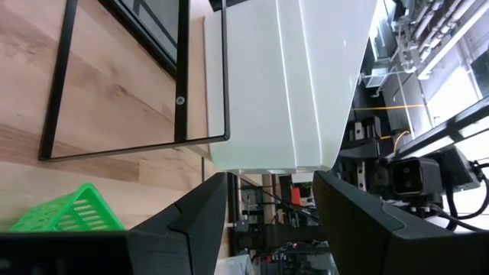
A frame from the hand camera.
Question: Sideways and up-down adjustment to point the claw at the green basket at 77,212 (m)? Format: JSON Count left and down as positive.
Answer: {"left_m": 0.164, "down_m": 0.083}

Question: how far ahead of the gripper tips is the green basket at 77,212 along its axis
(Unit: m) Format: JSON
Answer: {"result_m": 0.089}

